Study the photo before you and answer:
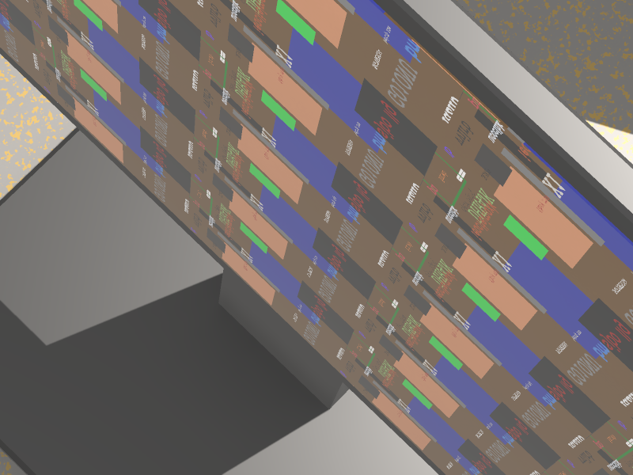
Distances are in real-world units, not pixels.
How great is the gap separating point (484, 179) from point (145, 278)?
391 mm

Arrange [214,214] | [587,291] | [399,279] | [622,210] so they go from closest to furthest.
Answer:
[622,210], [587,291], [399,279], [214,214]

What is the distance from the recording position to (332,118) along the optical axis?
0.496 m

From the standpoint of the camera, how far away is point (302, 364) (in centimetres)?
79.4

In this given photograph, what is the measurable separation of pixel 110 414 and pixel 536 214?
397 mm

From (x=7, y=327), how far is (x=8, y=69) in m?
0.099

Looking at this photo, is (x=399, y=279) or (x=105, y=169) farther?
(x=105, y=169)

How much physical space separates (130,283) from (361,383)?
0.162 m

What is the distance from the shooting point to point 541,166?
0.417 meters

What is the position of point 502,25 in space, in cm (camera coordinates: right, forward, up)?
(7.0, 86.8, 8.0)

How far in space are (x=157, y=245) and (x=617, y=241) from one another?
0.428 m

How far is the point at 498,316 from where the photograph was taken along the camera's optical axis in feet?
1.690

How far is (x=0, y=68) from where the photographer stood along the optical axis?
0.851m

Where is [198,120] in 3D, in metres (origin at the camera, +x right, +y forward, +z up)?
(-0.030, 0.590, 0.030)

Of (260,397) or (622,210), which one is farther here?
(260,397)

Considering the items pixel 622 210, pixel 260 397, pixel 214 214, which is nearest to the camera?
pixel 622 210

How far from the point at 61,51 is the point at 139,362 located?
0.631 feet

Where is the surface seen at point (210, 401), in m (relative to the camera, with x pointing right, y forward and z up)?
(-0.037, 0.818, -0.058)

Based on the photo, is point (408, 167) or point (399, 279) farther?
point (399, 279)

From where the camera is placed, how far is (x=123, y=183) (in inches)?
32.83

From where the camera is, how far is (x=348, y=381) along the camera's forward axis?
70.3cm

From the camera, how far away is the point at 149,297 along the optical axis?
82.5cm

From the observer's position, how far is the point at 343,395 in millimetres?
822
